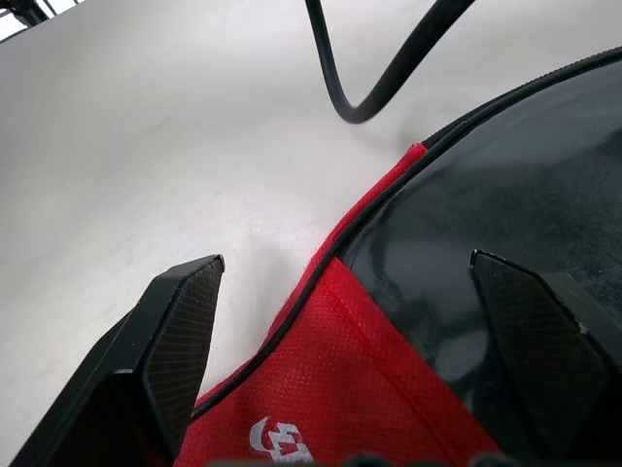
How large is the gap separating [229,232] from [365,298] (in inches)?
2.53

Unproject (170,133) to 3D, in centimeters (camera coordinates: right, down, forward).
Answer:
(-6.9, -5.1, 19.4)

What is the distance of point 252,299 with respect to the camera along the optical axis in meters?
0.128

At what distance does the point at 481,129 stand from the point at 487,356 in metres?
0.075

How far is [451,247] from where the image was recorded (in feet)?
0.374

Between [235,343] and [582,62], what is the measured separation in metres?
0.150

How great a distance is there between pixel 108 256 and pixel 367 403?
120 mm

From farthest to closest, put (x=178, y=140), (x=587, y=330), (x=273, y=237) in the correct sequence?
(x=178, y=140)
(x=273, y=237)
(x=587, y=330)

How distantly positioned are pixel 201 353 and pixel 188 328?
11mm

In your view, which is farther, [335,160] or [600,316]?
[335,160]

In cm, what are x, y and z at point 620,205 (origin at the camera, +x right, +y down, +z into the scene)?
(8.8, -0.8, 10.6)

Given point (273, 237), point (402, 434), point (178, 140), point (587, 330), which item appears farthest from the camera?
point (178, 140)

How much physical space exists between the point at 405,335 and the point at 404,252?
0.99 inches

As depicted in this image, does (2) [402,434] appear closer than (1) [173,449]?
No

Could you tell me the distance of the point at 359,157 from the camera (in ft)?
0.481

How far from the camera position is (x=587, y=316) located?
67 millimetres

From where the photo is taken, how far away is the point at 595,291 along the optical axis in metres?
0.098

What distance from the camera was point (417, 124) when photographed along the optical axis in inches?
5.68

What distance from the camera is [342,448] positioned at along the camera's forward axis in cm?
9.3

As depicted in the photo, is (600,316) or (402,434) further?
(402,434)

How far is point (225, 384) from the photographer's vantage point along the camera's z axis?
10.6 cm

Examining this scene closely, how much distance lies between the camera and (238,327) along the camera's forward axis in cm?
12.3

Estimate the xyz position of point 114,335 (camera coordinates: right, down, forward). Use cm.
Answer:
(-3.3, 1.8, 6.6)
